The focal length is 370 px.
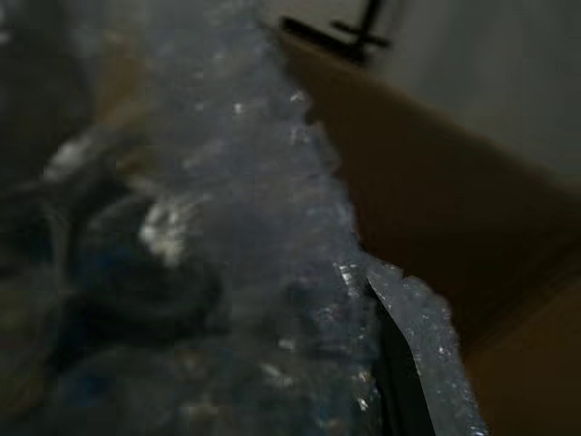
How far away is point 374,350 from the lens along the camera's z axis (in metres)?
0.08

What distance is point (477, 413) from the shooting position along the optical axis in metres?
0.10

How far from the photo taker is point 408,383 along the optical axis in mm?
71

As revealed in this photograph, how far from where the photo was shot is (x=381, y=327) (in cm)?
8.4

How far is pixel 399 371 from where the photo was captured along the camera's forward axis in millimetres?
73

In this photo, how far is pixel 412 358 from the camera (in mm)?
79

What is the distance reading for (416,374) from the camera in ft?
0.24

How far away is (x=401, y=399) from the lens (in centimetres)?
6.9

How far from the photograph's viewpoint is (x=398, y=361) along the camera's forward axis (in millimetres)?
76
